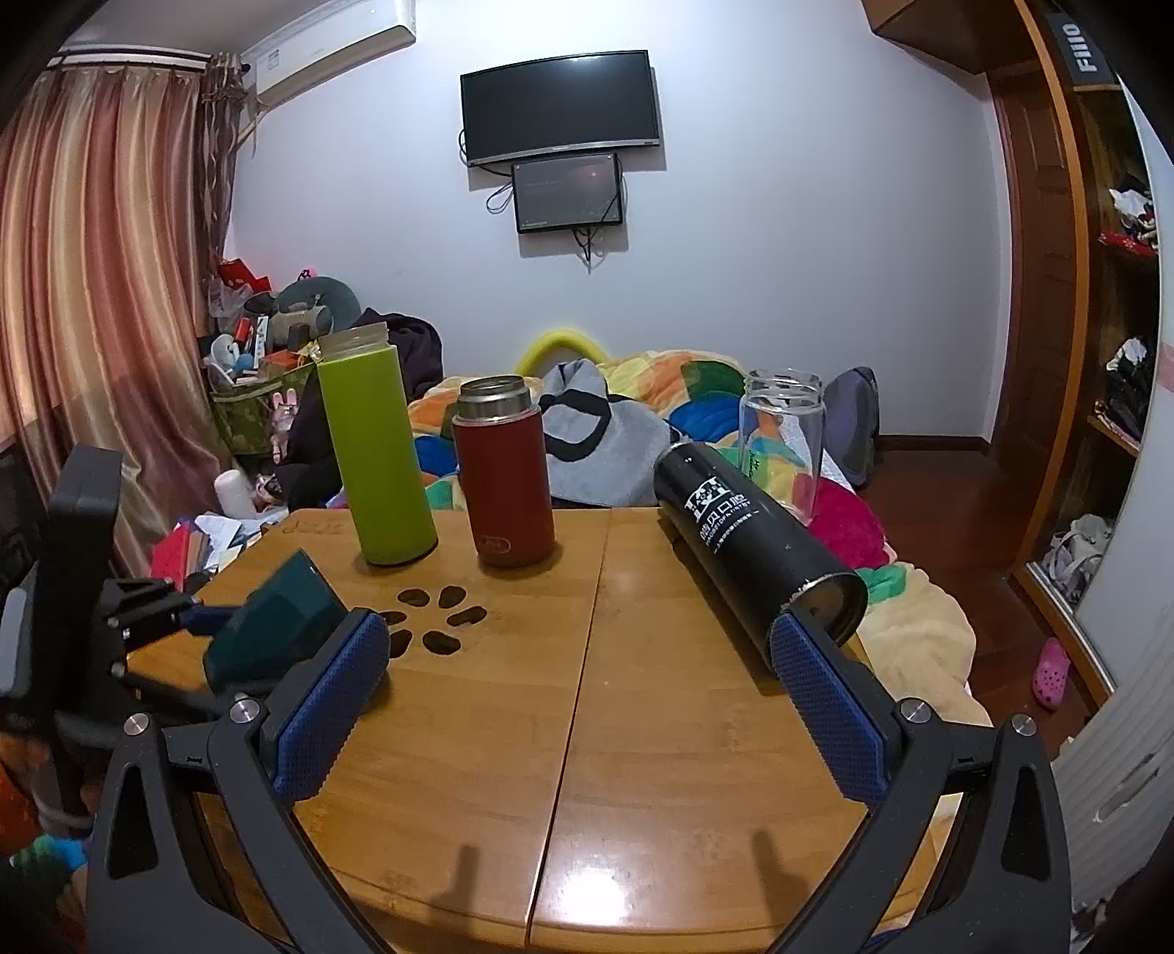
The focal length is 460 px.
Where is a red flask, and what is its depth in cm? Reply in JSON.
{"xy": [499, 439], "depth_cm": 28.1}
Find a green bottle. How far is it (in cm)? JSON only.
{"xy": [360, 379], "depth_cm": 27.8}
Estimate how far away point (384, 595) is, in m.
0.297
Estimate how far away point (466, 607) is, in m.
0.282
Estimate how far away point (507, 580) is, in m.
0.308
